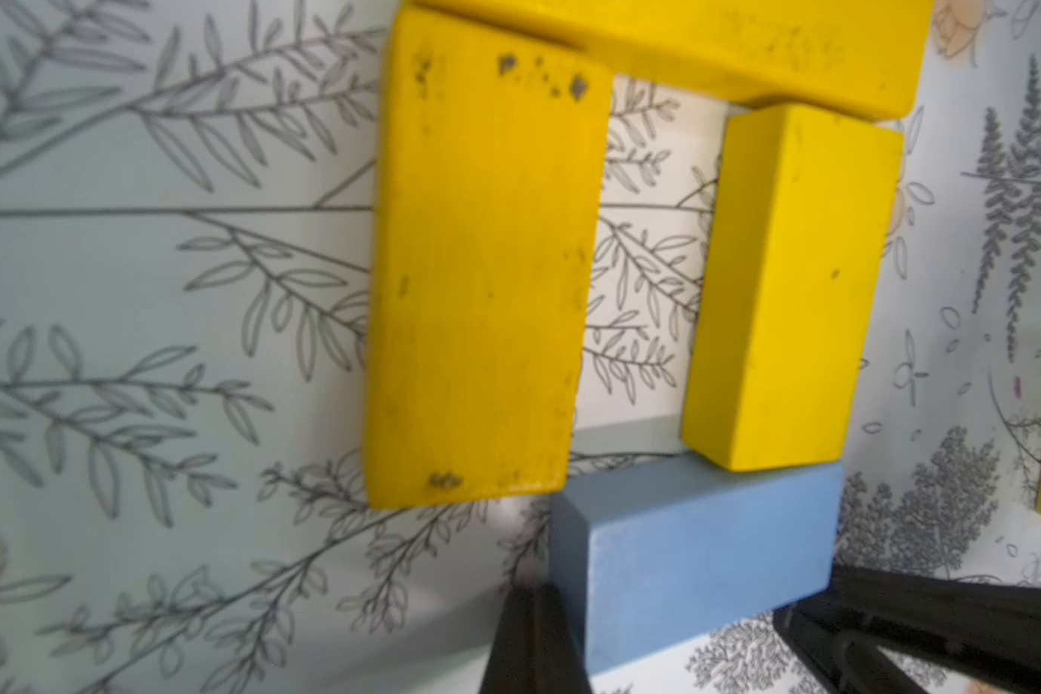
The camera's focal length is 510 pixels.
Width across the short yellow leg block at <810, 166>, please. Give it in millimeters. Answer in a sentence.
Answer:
The short yellow leg block at <810, 166> is roughly 32 millimeters across.
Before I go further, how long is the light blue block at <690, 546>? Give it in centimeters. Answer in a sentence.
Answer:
The longest visible dimension of the light blue block at <690, 546> is 6.1 centimeters.
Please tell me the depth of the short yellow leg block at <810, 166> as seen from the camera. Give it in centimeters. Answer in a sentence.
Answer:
Relative to the camera, the short yellow leg block at <810, 166> sits at a depth of 8.5 centimeters.
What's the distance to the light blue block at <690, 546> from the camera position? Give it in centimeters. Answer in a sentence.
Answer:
The camera is separated from the light blue block at <690, 546> by 8.9 centimeters.
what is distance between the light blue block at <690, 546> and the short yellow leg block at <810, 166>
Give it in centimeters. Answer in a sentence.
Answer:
The estimated distance from the short yellow leg block at <810, 166> to the light blue block at <690, 546> is 6.4 centimeters.
